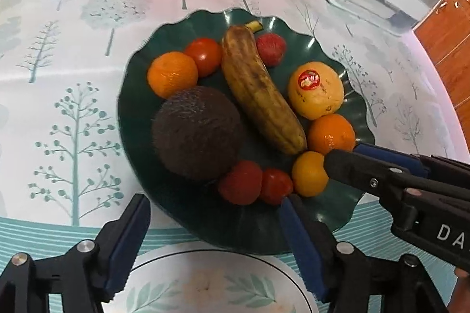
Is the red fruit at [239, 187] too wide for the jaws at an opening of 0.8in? Yes.
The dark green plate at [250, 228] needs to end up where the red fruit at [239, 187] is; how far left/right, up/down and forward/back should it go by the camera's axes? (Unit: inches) Left 0.4in, then up 1.3in, then back 0.2in.
